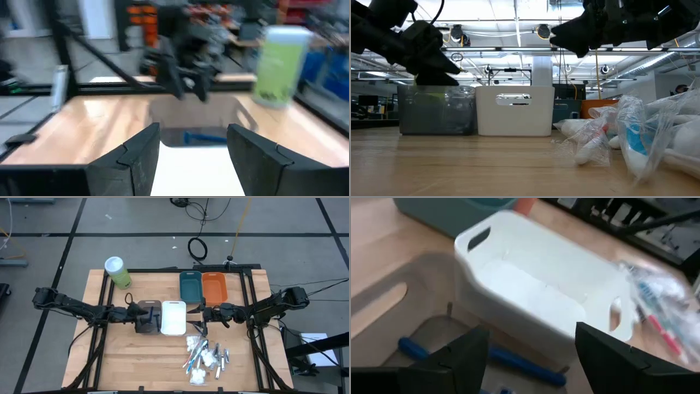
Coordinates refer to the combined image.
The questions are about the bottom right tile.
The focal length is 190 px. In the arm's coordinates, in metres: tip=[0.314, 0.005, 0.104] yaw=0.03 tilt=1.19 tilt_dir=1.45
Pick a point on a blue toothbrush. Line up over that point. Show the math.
Blue toothbrush: at (524, 365)
Spot straight below the gripper: (486, 392)
Offset right in the image ≈ 0.036 m
Offset up in the image ≈ 0.029 m
Image right, in the arm's axes = (cos(yaw), sin(yaw)) = (cos(0.03), sin(0.03)) = (1.000, 0.030)
Image up, in the arm's axes = (-sin(yaw), cos(yaw)) = (-0.030, 1.000)
Move = offset right * image right + offset up * image up = 0.036 * (1.000, 0.030) + 0.029 * (-0.030, 1.000) = (0.035, 0.030) m
Goal = tip + move = (0.314, 0.005) + (0.035, 0.030) = (0.349, 0.035) m
Distance to move = sqrt(0.035^2 + 0.030^2) = 0.046 m
Lined up before moving (within 0.02 m)? 0.046 >= 0.02, so no
